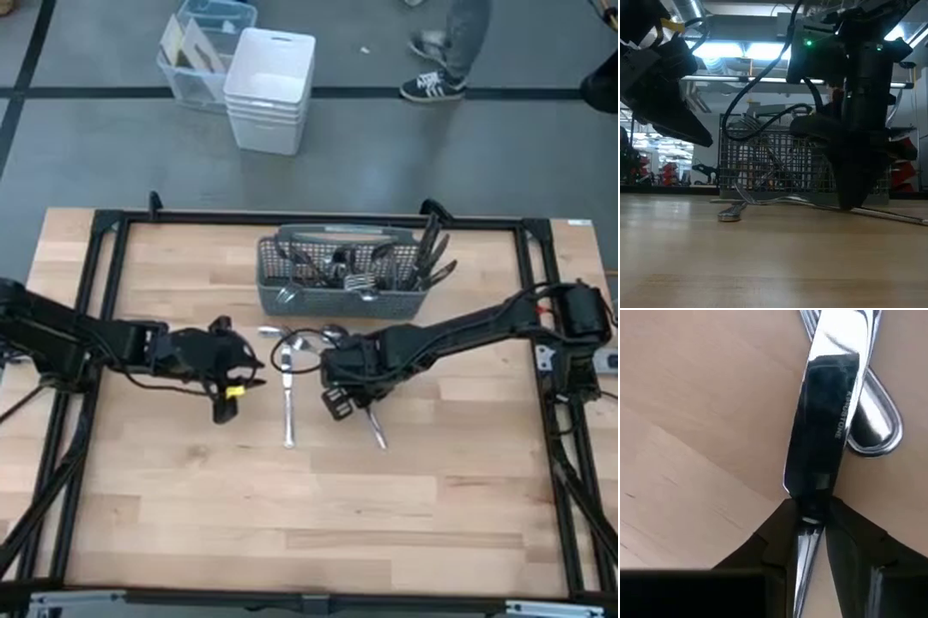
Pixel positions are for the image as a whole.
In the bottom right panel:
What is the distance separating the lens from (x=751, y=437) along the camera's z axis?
4.30 inches

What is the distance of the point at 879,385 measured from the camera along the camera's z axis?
9.7cm

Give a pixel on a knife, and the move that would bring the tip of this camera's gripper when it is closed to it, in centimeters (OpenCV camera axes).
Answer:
(823, 412), offset (0.1, -3.6, -1.3)

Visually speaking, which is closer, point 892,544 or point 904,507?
point 892,544

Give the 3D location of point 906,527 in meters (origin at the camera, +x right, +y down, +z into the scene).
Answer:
(0.054, 0.025, 0.109)

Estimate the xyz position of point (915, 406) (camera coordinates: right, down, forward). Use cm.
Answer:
(5.1, -2.1, 9.7)

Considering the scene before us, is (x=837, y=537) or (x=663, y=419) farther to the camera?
(x=663, y=419)

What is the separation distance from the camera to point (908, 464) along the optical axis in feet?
0.34

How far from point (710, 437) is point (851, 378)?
5.8cm

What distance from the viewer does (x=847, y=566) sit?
7.5 cm

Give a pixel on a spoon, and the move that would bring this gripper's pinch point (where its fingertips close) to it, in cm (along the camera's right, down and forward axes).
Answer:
(873, 418), offset (2.0, -3.4, -0.9)

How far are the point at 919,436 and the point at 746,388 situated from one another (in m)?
0.07

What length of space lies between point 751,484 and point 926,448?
2.72 inches

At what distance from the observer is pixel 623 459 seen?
12.0cm

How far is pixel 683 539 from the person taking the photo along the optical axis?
4.94 inches

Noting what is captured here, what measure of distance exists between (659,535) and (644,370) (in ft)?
0.23

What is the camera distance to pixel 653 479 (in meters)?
0.12

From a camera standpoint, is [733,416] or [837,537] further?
[733,416]

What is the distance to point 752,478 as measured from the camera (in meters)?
0.11
